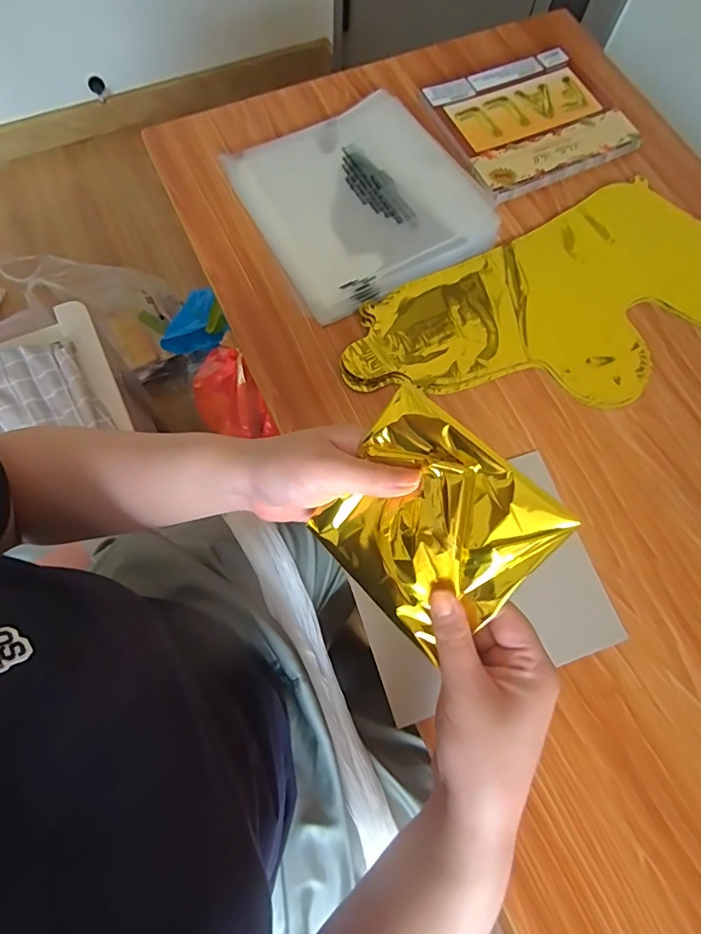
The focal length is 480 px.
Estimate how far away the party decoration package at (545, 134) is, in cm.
52.9
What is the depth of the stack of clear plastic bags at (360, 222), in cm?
48.2
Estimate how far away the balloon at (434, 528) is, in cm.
28.8
